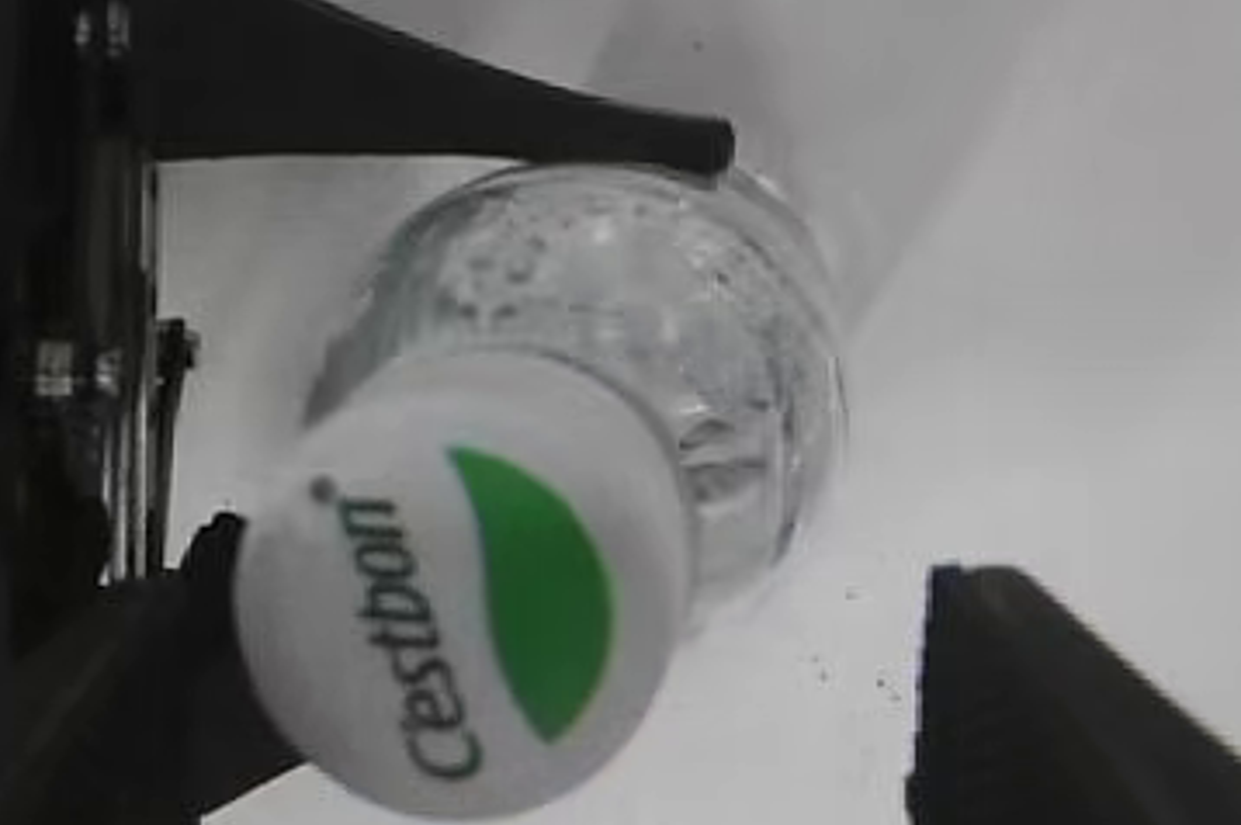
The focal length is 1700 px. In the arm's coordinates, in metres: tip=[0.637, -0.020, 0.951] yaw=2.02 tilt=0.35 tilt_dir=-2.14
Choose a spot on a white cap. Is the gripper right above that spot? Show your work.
White cap: pixel (466, 566)
Going straight down, the gripper lands at: (559, 706)
Offset right in the image: about -0.006 m
Offset up in the image: about 0.012 m
Image right, in the arm's axes = (cos(yaw), sin(yaw)) = (cos(2.02), sin(2.02)) = (-0.434, 0.901)
Image up, in the arm's axes = (-sin(yaw), cos(yaw)) = (-0.901, -0.434)
Move = offset right * image right + offset up * image up = -0.006 * (-0.434, 0.901) + 0.012 * (-0.901, -0.434) = (-0.008, -0.011) m
New position = tip + move = (0.637, -0.020) + (-0.008, -0.011) = (0.629, -0.031) m
Length of the move = sqrt((-0.008)^2 + (-0.011)^2) = 0.014 m
Lined up (within 0.02 m)? 0.014 < 0.02, so yes
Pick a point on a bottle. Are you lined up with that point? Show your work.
Bottle: pixel (573, 438)
Going straight down, the gripper lands at: (559, 706)
Offset right in the image: about 0.001 m
Offset up in the image: about 0.020 m
Image right, in the arm's axes = (cos(yaw), sin(yaw)) = (cos(2.02), sin(2.02)) = (-0.434, 0.901)
Image up, in the arm's axes = (-sin(yaw), cos(yaw)) = (-0.901, -0.434)
Move = offset right * image right + offset up * image up = 0.001 * (-0.434, 0.901) + 0.020 * (-0.901, -0.434) = (-0.018, -0.008) m
New position = tip + move = (0.637, -0.020) + (-0.018, -0.008) = (0.619, -0.028) m
Length of the move = sqrt((-0.018)^2 + (-0.008)^2) = 0.01970 m
Lined up (within 0.02 m)? 0.01970 < 0.02, so yes
